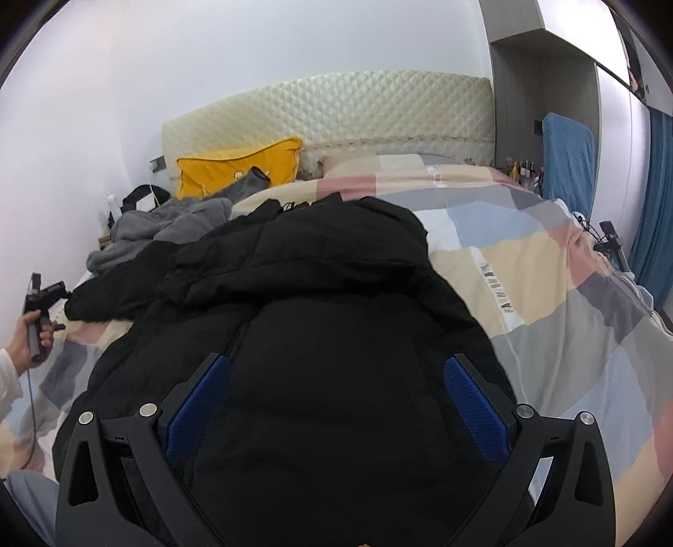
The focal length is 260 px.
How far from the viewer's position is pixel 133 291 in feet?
1.352

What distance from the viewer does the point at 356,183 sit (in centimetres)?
76.2

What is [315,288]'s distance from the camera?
0.324 meters

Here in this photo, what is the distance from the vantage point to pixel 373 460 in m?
0.155

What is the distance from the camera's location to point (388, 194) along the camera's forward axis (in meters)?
0.708

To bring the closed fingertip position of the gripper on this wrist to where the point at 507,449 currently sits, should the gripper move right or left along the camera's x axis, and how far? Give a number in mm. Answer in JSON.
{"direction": "right", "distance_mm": 52}

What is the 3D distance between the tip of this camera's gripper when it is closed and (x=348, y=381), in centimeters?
9.8

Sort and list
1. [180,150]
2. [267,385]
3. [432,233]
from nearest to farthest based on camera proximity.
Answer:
[267,385]
[432,233]
[180,150]

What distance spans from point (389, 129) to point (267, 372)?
3.766 ft

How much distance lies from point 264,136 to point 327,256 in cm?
101.9

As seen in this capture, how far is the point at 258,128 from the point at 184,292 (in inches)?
39.30

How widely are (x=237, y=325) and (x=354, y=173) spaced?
2.416 feet

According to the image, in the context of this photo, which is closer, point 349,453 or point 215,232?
point 349,453

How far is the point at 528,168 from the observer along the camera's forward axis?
1019 mm

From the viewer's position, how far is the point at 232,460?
136mm

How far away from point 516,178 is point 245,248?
1.302 metres

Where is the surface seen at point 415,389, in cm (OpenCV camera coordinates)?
(7.6, 10.2, 21.8)

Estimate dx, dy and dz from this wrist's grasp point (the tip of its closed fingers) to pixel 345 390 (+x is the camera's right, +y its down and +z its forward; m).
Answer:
(0.009, 0.056, 0.075)

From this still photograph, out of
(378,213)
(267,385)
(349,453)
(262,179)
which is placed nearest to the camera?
(349,453)

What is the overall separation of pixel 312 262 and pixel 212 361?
0.779 ft

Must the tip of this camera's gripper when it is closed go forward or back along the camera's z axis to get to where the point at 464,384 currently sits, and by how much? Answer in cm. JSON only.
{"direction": "back", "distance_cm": 4.0}

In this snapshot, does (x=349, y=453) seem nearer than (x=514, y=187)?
Yes

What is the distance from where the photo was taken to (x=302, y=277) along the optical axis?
324 mm

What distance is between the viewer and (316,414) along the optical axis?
18.2cm

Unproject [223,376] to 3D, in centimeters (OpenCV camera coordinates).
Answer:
(-5.0, 4.3, 10.4)

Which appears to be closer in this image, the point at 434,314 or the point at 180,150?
the point at 434,314

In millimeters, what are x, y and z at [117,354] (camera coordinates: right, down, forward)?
(-332, 112, 279)
